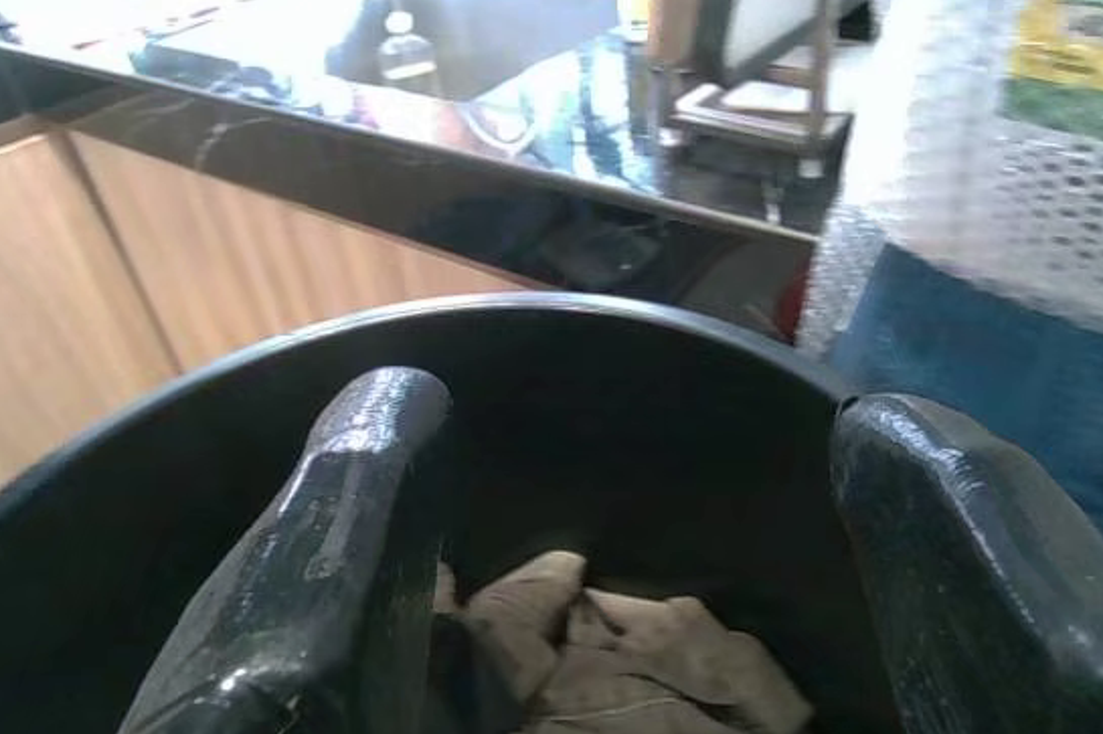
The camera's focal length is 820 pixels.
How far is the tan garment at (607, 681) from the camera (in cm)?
32.5
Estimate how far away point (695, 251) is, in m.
0.534
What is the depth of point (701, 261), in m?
0.534
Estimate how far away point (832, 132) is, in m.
0.533
